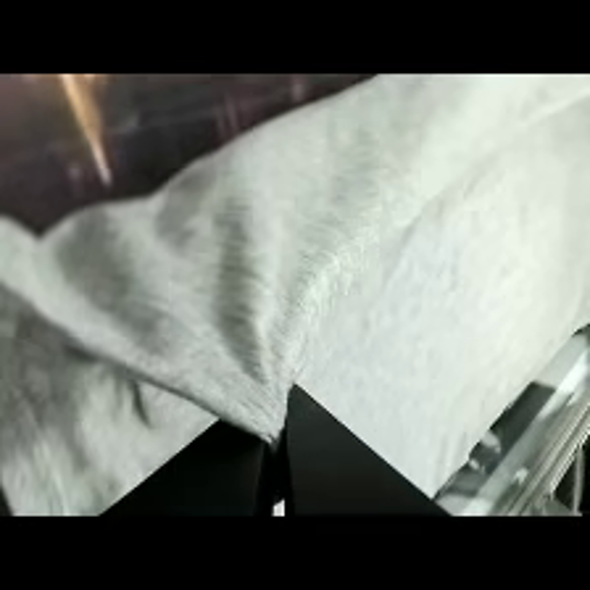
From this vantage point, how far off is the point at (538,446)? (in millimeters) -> Estimated at 685 millimeters.
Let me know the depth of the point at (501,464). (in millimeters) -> The point at (501,464) sits about 609 millimeters away.
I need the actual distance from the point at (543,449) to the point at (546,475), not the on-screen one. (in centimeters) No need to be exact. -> roughly 3 centimeters
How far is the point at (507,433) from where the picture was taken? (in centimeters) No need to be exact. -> Close to 62 centimeters.
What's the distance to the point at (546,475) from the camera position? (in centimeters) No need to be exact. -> Close to 70 centimeters.
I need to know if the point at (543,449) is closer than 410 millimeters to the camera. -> Nope.
